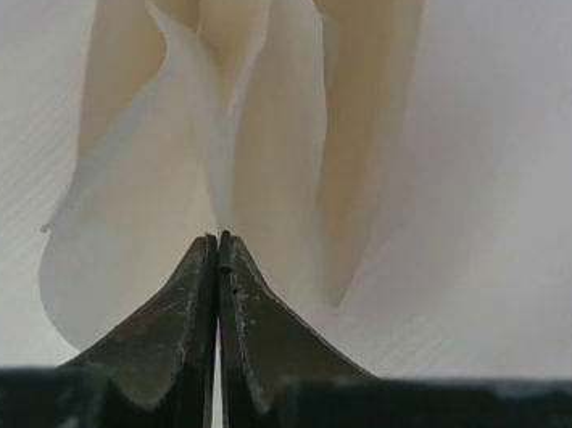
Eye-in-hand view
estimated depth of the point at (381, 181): 9.3 inches
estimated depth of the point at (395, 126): 9.2 inches
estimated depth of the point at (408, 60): 9.2 inches
